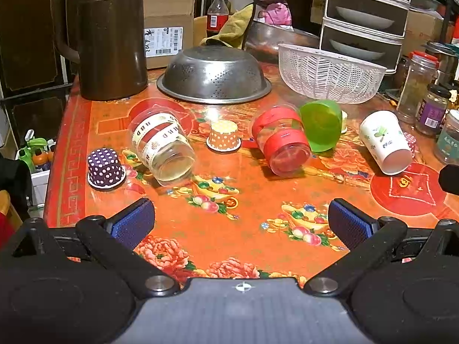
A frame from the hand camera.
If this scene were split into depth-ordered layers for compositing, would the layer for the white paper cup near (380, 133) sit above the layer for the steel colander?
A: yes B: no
A: yes
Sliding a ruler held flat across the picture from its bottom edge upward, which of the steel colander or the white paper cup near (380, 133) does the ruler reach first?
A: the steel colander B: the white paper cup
B: the white paper cup
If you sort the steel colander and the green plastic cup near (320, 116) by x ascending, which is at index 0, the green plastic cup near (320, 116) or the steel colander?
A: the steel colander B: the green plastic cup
A: the steel colander
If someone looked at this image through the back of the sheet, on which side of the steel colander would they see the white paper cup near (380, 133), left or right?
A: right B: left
B: left
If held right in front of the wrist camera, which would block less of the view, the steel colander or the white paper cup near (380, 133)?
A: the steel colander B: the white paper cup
B: the white paper cup
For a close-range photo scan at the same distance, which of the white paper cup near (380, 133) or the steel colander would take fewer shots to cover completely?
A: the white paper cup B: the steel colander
A: the white paper cup
